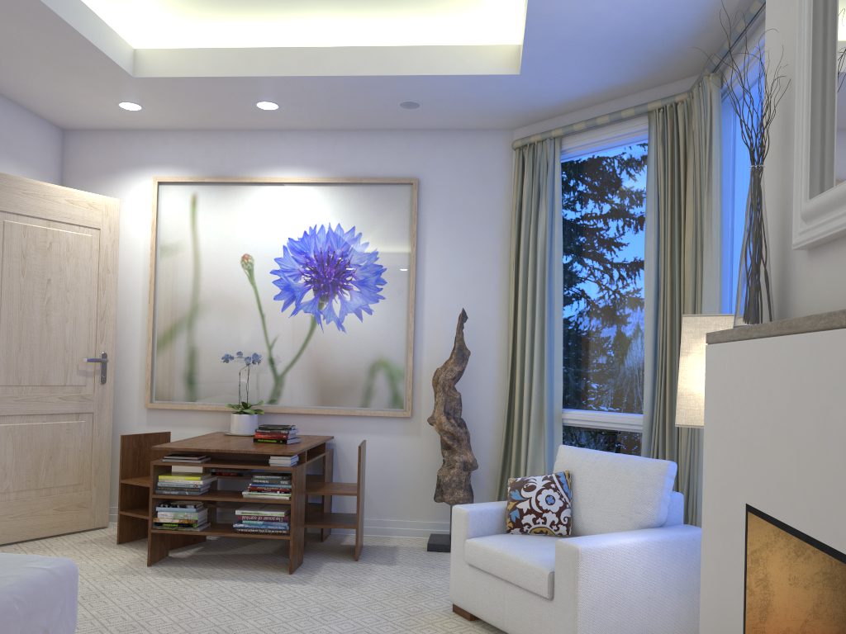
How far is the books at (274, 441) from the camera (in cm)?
404.6
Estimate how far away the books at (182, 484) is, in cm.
375.0
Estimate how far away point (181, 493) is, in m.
3.735
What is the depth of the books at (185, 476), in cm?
375.3
